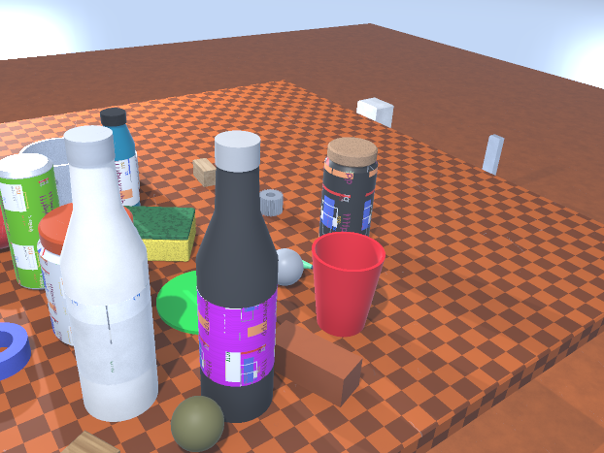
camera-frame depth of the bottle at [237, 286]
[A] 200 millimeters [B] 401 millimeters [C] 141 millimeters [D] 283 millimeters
[B] 401 millimeters

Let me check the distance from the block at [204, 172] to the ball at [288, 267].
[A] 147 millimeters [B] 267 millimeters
[B] 267 millimeters

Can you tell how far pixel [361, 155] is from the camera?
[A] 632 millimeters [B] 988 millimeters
[A] 632 millimeters

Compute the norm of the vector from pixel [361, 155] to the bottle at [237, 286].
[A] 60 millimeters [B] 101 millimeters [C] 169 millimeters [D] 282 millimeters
[D] 282 millimeters

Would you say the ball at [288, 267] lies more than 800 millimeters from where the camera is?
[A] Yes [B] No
[B] No

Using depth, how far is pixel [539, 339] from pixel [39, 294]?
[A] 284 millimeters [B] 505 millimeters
[B] 505 millimeters

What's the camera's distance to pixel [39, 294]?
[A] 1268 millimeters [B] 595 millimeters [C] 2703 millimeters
[B] 595 millimeters

